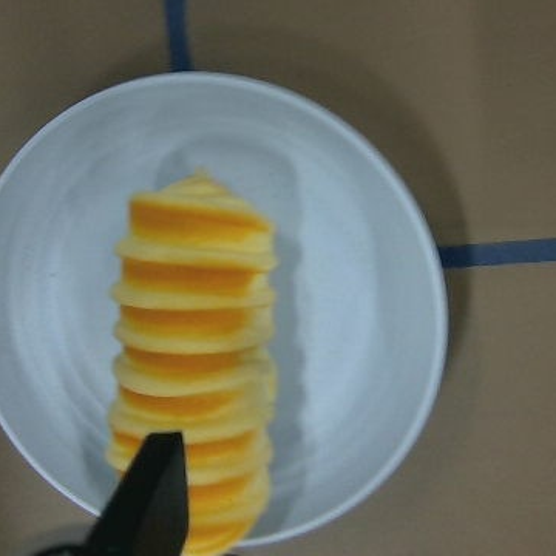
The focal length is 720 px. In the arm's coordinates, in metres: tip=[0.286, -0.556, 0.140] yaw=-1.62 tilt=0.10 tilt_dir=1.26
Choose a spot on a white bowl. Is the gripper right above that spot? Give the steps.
White bowl: pixel (359, 348)
Spot straight below the gripper: (409, 297)
Gap right in the image ≈ -0.023 m
Gap up in the image ≈ -0.026 m
Image right, in the arm's axes = (cos(yaw), sin(yaw)) = (cos(-1.62), sin(-1.62)) = (-0.049, -0.999)
Image up, in the arm's axes = (-sin(yaw), cos(yaw)) = (0.999, -0.049)
Move = gap right × image right + gap up × image up = -0.023 × (-0.049, -0.999) + (-0.026) × (0.999, -0.049) = (-0.025, 0.024) m
Target = tip + move = (0.286, -0.556) + (-0.025, 0.024) = (0.261, -0.532) m
Distance to move = √((-0.025)² + 0.024²) = 0.035 m
Lined up (within 0.02 m)? 0.035 ≥ 0.02, so no
